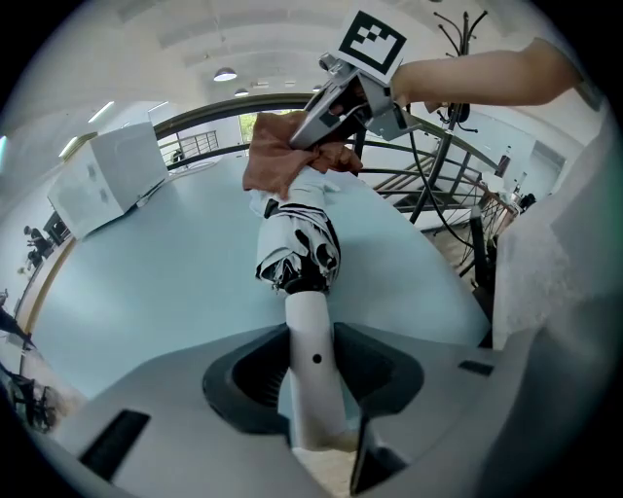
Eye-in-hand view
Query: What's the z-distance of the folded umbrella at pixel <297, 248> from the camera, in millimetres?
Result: 104 mm.
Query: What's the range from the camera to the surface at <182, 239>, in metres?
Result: 0.187 m.
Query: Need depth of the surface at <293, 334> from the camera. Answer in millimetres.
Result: 93 mm.
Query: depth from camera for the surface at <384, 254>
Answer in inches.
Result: 6.8 in.
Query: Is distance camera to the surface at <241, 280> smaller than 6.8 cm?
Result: No.
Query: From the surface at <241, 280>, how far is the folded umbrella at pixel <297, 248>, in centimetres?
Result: 8.1 cm.
